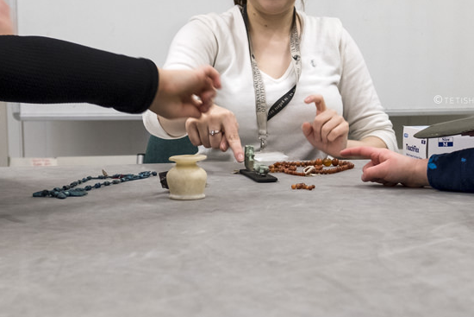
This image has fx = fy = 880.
<question>What's the distance to the white cardboard box from the camera position? Use metres.</question>
<answer>1.80 m</answer>
<question>camera-to-spot at (103,9) minus camera-to-blue-green beaded necklace at (90,187)? Use metres.</question>
<answer>1.38 m</answer>
<question>How far away from the viewer does the amber beaded necklace at (312,167) sit? Use metres.</question>
<answer>1.57 m</answer>
<question>Which object lies further away from the lens, the spot at (271,49) or the spot at (29,53)?</question>
<answer>the spot at (271,49)</answer>
<question>What's the range from the camera to the spot at (312,82)? Use metres.</question>
<answer>1.96 m</answer>
